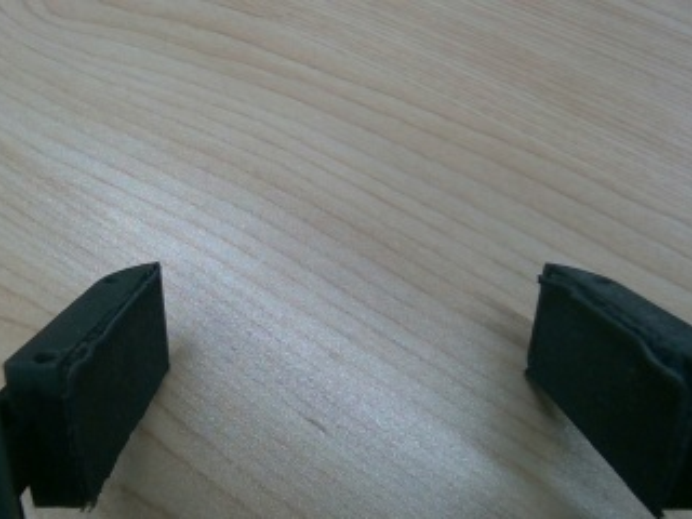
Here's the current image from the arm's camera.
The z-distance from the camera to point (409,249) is 11.7 cm.
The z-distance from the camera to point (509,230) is 12.1 cm.
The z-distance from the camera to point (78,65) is 14.1 cm.
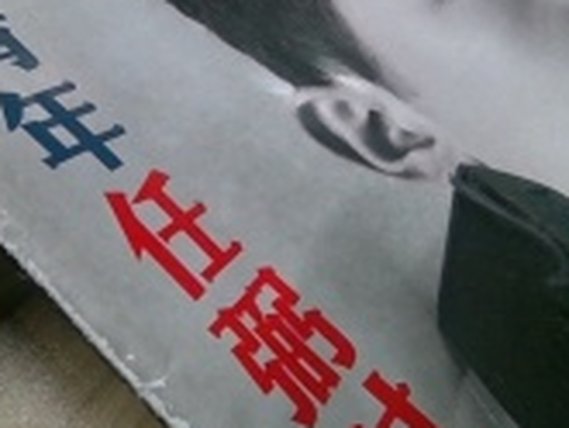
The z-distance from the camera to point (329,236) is 10.0 cm.
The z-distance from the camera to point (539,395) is 8.1 cm.
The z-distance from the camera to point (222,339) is 8.7 cm.
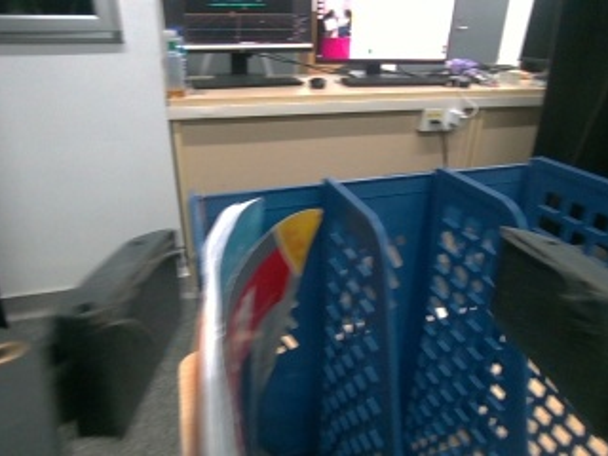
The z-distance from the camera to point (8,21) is 113.5 cm.
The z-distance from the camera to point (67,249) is 145.0 cm.
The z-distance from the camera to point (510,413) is 24.6 cm.
